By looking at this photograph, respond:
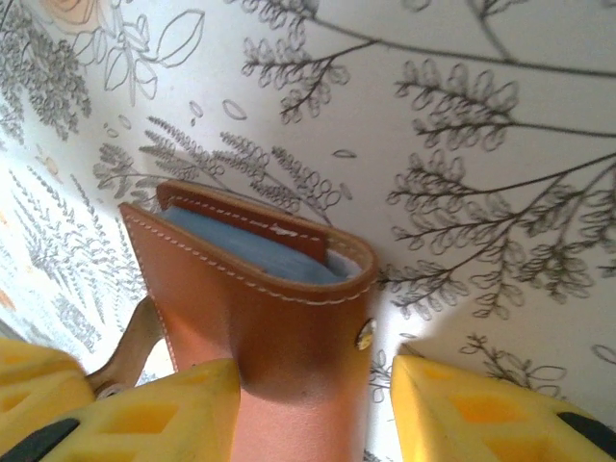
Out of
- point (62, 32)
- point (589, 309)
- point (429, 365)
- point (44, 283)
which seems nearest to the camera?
point (589, 309)

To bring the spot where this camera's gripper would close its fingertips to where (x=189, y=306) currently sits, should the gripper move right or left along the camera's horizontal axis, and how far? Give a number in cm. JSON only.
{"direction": "left", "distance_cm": 3.3}

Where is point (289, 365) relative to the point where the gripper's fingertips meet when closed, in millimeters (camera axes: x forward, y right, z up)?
(-13, -6, 7)

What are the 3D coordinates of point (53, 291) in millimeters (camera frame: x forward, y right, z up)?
(257, -178, -42)

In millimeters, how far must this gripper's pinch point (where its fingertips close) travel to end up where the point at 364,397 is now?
14

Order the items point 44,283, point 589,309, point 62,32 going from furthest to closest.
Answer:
point 44,283 > point 62,32 > point 589,309

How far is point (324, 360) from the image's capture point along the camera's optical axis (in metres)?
0.078

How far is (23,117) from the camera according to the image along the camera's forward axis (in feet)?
0.507

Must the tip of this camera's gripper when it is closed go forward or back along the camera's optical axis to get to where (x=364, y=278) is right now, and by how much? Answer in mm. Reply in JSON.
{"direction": "back", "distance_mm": 22}

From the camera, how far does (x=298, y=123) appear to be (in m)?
0.078

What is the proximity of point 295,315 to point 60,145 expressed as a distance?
131 mm

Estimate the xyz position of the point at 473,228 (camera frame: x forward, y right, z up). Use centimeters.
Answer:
(6.7, 2.9, 0.0)

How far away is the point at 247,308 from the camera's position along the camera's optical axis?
0.079 meters

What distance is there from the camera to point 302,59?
0.231 feet

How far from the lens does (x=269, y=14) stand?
0.070m

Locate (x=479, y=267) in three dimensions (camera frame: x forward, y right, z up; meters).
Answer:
(0.069, 0.031, -0.007)

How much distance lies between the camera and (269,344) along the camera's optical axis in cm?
8.0

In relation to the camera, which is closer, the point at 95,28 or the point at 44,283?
the point at 95,28

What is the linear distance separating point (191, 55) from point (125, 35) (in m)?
0.024

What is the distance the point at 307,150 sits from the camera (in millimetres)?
79

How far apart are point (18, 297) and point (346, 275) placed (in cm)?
38.1

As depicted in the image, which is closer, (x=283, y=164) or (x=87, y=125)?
(x=283, y=164)

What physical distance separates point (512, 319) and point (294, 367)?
45mm

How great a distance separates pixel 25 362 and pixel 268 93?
92 mm

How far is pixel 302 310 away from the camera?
0.071 metres

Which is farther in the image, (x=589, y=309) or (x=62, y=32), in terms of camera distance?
(x=62, y=32)
